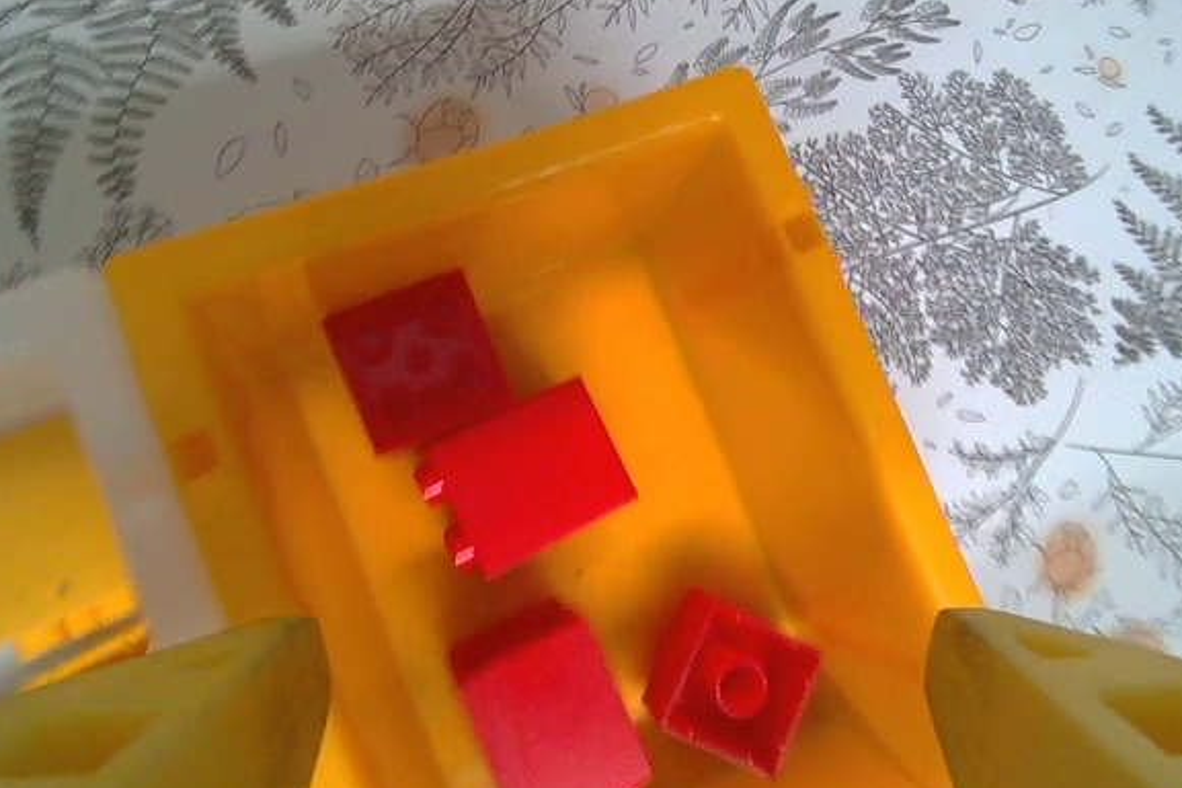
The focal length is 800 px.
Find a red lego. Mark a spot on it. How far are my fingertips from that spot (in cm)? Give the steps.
Where the fingertips would meet: pixel (627, 648), depth: about 9.4 cm
Red lego: pixel (731, 682), depth: about 19.1 cm
Ahead = object depth - fingertip depth = 19.1 - 9.4 = 9.7 cm
Right of the fingertips: about 2.7 cm
Down from the fingertips: about 4.4 cm
Total distance = sqrt(ahead^2 + right^2 + down^2) = sqrt(9.7^2 + 2.7^2 + 4.4^2) = 11.0 cm
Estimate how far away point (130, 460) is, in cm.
12.3
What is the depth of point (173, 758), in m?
0.064
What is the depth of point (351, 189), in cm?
13.4
